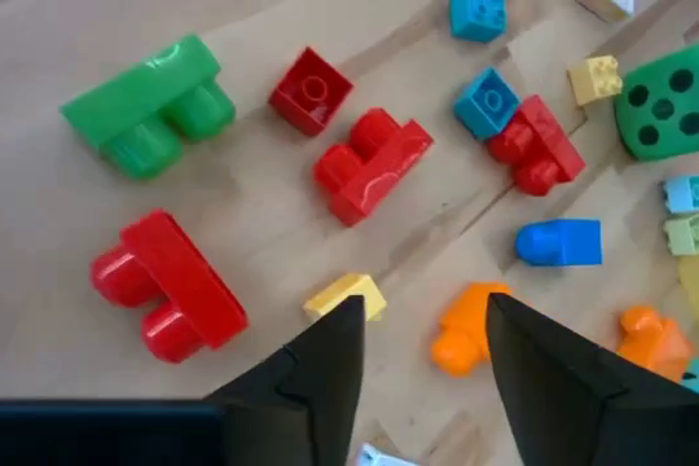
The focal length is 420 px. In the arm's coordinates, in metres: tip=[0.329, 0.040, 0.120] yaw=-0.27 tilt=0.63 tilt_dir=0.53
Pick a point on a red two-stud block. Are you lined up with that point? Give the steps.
Red two-stud block: at (153, 267)
Where the gripper would land if lowered vertically: (300, 291)
Offset right in the picture ≈ -0.070 m
Offset up in the picture ≈ 0.013 m
Picture right, in the arm's axes = (cos(yaw), sin(yaw)) = (cos(-0.27), sin(-0.27)) = (0.964, -0.267)
Picture up, in the arm's axes = (-sin(yaw), cos(yaw)) = (0.267, 0.964)
Move = offset right * picture right + offset up * picture up = -0.070 * (0.964, -0.267) + 0.013 * (0.267, 0.964) = (-0.064, 0.031) m
New position = tip + move = (0.329, 0.040) + (-0.064, 0.031) = (0.265, 0.071) m
Length of the move = sqrt((-0.064)^2 + 0.031^2) = 0.071 m
Lined up (within 0.02 m)? 0.071 >= 0.02, so no
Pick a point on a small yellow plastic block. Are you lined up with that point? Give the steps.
Small yellow plastic block: at (593, 77)
Where the gripper would land if lowered vertically: (300, 291)
Offset right in the picture ≈ 0.223 m
Offset up in the picture ≈ 0.164 m
Picture right, in the arm's axes = (cos(yaw), sin(yaw)) = (cos(-0.27), sin(-0.27)) = (0.964, -0.267)
Picture up, in the arm's axes = (-sin(yaw), cos(yaw)) = (0.267, 0.964)
Move = offset right * picture right + offset up * picture up = 0.223 * (0.964, -0.267) + 0.164 * (0.267, 0.964) = (0.259, 0.099) m
New position = tip + move = (0.329, 0.040) + (0.259, 0.099) = (0.588, 0.139) m
Length of the move = sqrt(0.259^2 + 0.099^2) = 0.277 m
Lined up (within 0.02 m)? 0.277 >= 0.02, so no
